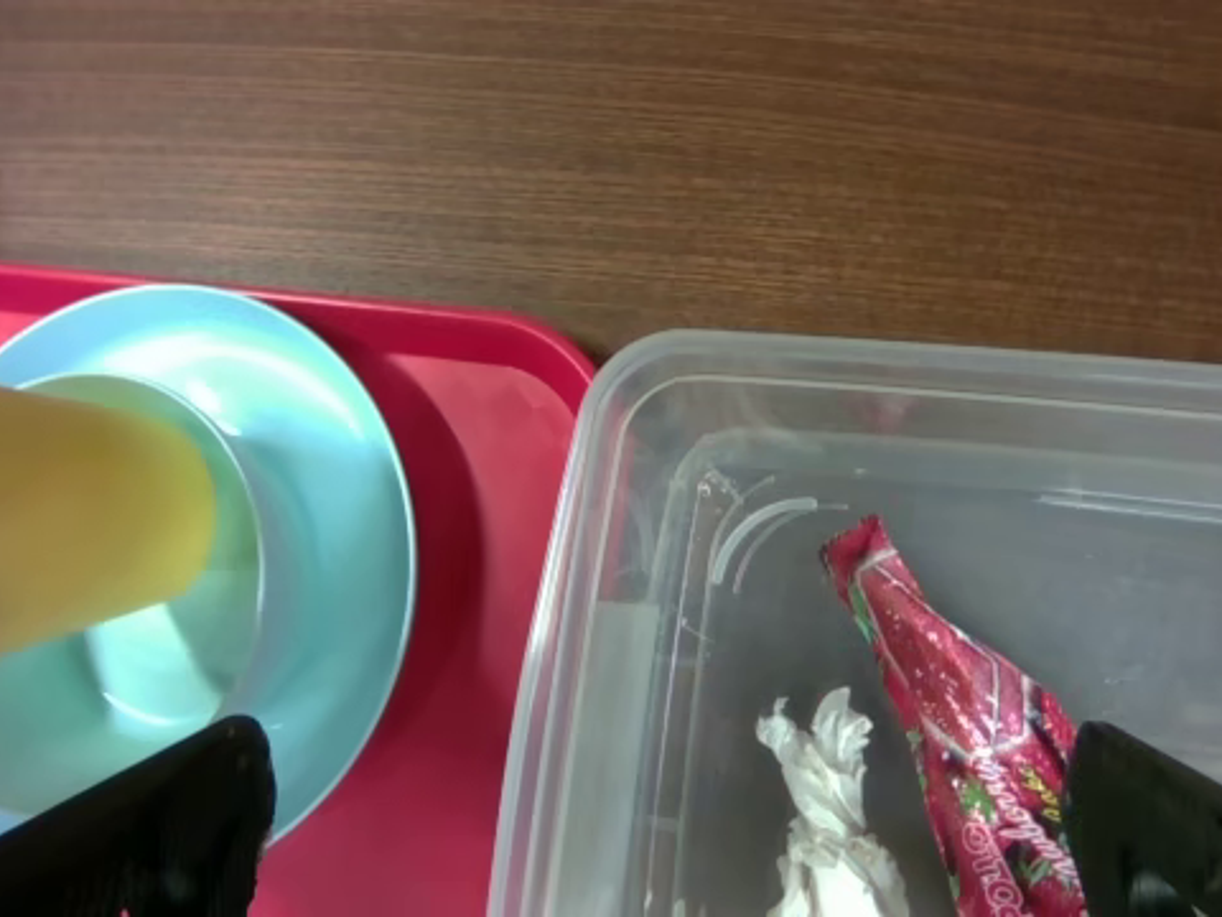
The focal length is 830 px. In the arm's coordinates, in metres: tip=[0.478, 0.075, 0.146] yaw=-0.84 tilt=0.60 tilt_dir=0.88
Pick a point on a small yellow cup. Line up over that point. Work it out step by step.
Small yellow cup: at (39, 497)
Spot straight below the gripper: (721, 660)
Error right in the picture ≈ -0.147 m
Error up in the picture ≈ 0.039 m
Picture right, in the arm's axes = (cos(yaw), sin(yaw)) = (cos(-0.84), sin(-0.84)) = (0.667, -0.745)
Picture up, in the arm's axes = (-sin(yaw), cos(yaw)) = (0.745, 0.667)
Move = error right × picture right + error up × picture up = -0.147 × (0.667, -0.745) + 0.039 × (0.745, 0.667) = (-0.069, 0.136) m
Target = tip + move = (0.478, 0.075) + (-0.069, 0.136) = (0.409, 0.211) m
Length of the move = √((-0.069)² + 0.136²) = 0.153 m
Lined up to begin with (within 0.02 m)? 0.153 ≥ 0.02, so no
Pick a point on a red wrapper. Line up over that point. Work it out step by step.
Red wrapper: at (989, 727)
Spot straight below the gripper: (721, 660)
Error right in the picture ≈ 0.070 m
Error up in the picture ≈ -0.015 m
Picture right, in the arm's axes = (cos(yaw), sin(yaw)) = (cos(-0.84), sin(-0.84)) = (0.667, -0.745)
Picture up, in the arm's axes = (-sin(yaw), cos(yaw)) = (0.745, 0.667)
Move = error right × picture right + error up × picture up = 0.070 × (0.667, -0.745) + (-0.015) × (0.745, 0.667) = (0.036, -0.062) m
Target = tip + move = (0.478, 0.075) + (0.036, -0.062) = (0.514, 0.013) m
Length of the move = √(0.036² + (-0.062)²) = 0.072 m
Lined up to begin with (within 0.02 m)? 0.072 ≥ 0.02, so no
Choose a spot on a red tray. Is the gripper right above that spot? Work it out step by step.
Red tray: at (474, 373)
Spot straight below the gripper: (721, 660)
Error right in the picture ≈ -0.079 m
Error up in the picture ≈ 0.089 m
Picture right, in the arm's axes = (cos(yaw), sin(yaw)) = (cos(-0.84), sin(-0.84)) = (0.667, -0.745)
Picture up, in the arm's axes = (-sin(yaw), cos(yaw)) = (0.745, 0.667)
Move = error right × picture right + error up × picture up = -0.079 × (0.667, -0.745) + 0.089 × (0.745, 0.667) = (0.014, 0.118) m
Target = tip + move = (0.478, 0.075) + (0.014, 0.118) = (0.492, 0.193) m
Length of the move = √(0.014² + 0.118²) = 0.119 m
Lined up (within 0.02 m)? 0.119 ≥ 0.02, so no
